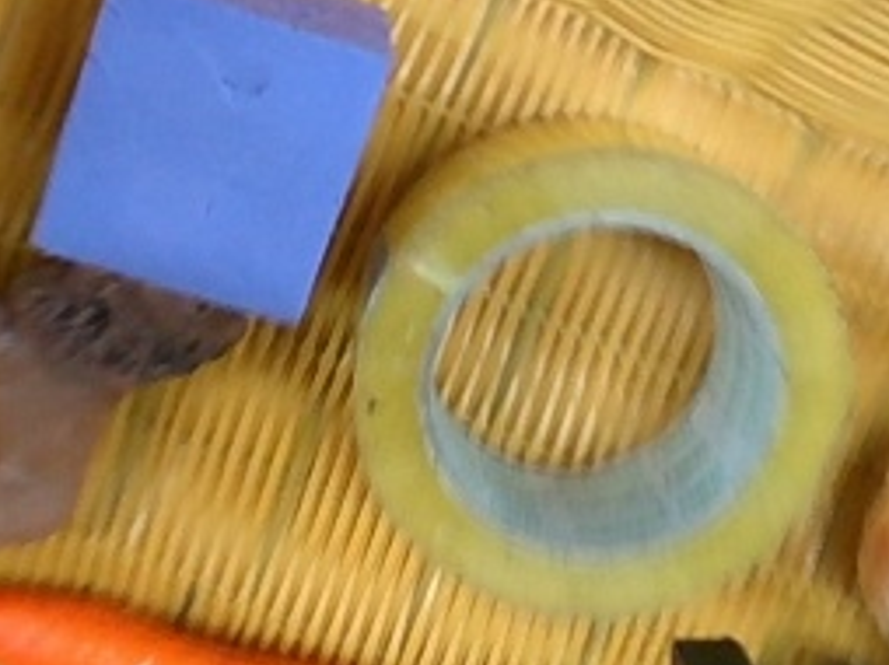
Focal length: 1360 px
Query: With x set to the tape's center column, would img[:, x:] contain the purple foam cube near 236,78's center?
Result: no
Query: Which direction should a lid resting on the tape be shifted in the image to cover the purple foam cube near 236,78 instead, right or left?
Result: left
